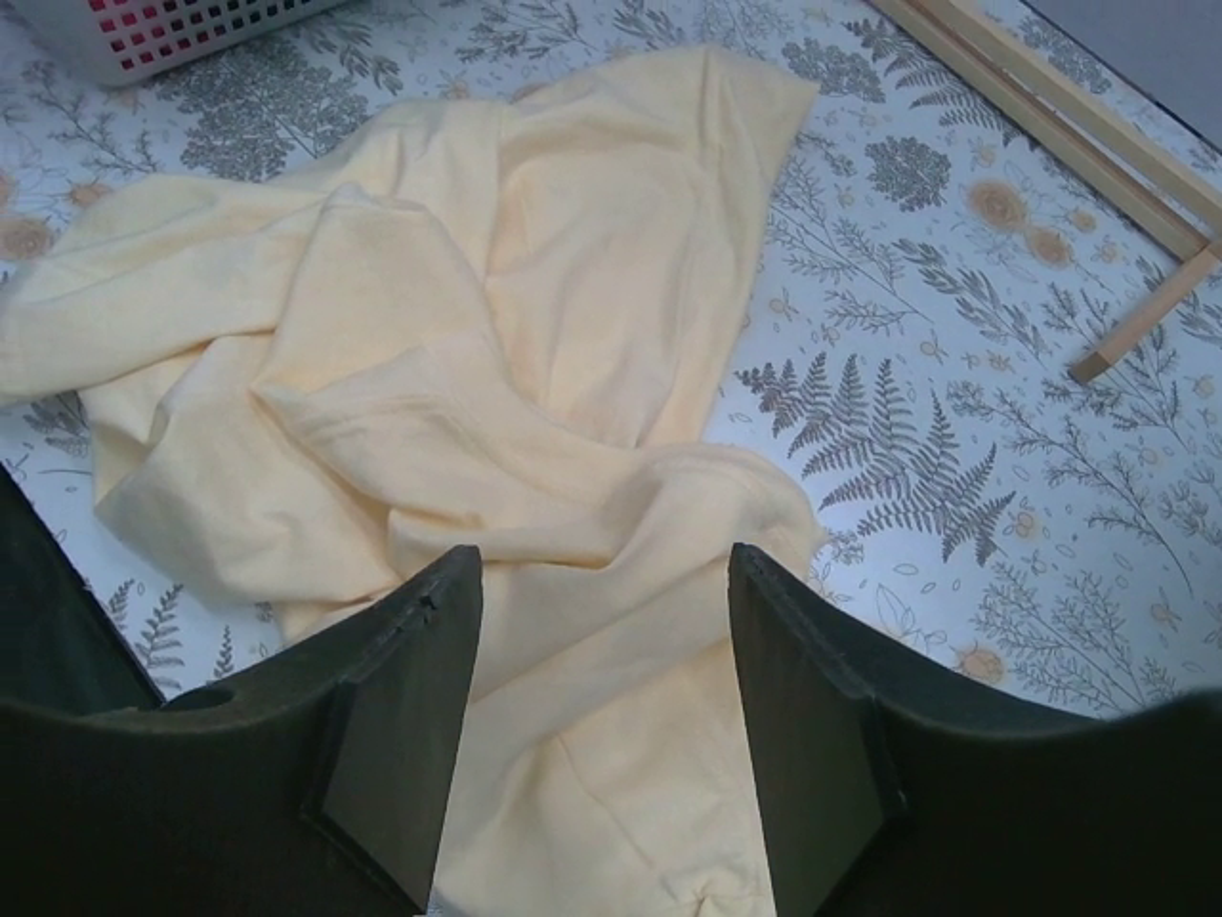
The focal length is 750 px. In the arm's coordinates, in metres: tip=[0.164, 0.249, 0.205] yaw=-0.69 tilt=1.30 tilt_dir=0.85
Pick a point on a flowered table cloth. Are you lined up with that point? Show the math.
Flowered table cloth: pixel (1024, 516)
Where the gripper would land if lowered straight down: (566, 663)
Gap right in the image ~ 0.239 m
Gap up in the image ~ 0.092 m
Image right, in the arm's axes = (cos(yaw), sin(yaw)) = (cos(-0.69), sin(-0.69)) = (0.771, -0.637)
Image up, in the arm's axes = (-sin(yaw), cos(yaw)) = (0.637, 0.771)
Move = gap right * image right + gap up * image up = 0.239 * (0.771, -0.637) + 0.092 * (0.637, 0.771) = (0.243, -0.081) m
Target = tip + move = (0.164, 0.249) + (0.243, -0.081) = (0.407, 0.168) m
Distance to move = sqrt(0.243**2 + (-0.081)**2) = 0.256 m
Lined up (within 0.02 m)? 0.256 >= 0.02, so no
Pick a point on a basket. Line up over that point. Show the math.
Basket: pixel (121, 42)
Where the gripper would land if lowered straight down: (566, 663)
Gap right in the image ~ -0.236 m
Gap up in the image ~ 0.307 m
Image right, in the arm's axes = (cos(yaw), sin(yaw)) = (cos(-0.69), sin(-0.69)) = (0.771, -0.637)
Image up, in the arm's axes = (-sin(yaw), cos(yaw)) = (0.637, 0.771)
Move = gap right * image right + gap up * image up = -0.236 * (0.771, -0.637) + 0.307 * (0.637, 0.771) = (0.014, 0.387) m
Target = tip + move = (0.164, 0.249) + (0.014, 0.387) = (0.178, 0.636) m
Distance to move = sqrt(0.014**2 + 0.387**2) = 0.387 m
Lined up to begin with (within 0.02 m)? 0.387 >= 0.02, so no
